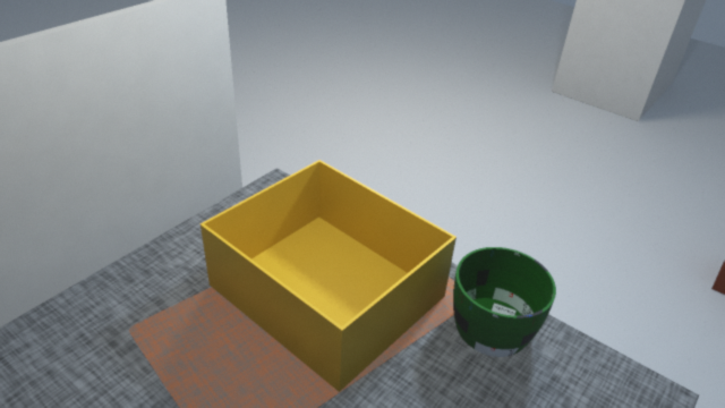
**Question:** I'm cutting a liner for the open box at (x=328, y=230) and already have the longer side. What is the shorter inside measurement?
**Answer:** 0.280 m

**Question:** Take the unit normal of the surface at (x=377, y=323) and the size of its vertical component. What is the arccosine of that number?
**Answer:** 90 degrees

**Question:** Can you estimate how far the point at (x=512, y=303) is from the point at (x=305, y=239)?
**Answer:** 0.429 m

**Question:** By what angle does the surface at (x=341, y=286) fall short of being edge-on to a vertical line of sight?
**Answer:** 90 degrees

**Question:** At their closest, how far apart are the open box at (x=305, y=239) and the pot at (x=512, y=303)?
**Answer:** 0.023 m

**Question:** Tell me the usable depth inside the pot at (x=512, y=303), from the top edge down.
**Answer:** 0.112 m

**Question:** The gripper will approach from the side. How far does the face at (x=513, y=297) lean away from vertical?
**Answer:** 15 degrees

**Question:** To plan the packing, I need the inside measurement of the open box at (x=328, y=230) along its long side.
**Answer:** 0.326 m

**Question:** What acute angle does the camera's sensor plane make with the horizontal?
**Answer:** 52 degrees

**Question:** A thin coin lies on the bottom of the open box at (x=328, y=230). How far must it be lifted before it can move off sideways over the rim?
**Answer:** 0.144 m

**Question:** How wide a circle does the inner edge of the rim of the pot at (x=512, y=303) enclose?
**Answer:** 0.157 m

